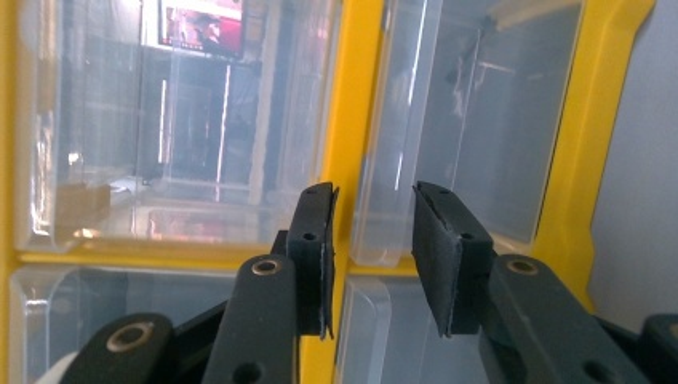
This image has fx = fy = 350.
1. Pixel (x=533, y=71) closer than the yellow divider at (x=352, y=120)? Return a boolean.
False
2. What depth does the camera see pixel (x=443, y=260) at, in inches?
3.1 in from the camera.
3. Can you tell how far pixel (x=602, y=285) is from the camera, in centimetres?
The depth is 14.1 cm.
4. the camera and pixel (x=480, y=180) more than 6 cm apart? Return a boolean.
True
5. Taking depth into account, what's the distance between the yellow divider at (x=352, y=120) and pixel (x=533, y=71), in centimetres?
Approximately 7.9 cm.
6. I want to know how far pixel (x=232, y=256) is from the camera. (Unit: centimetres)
That's 9.7 cm.
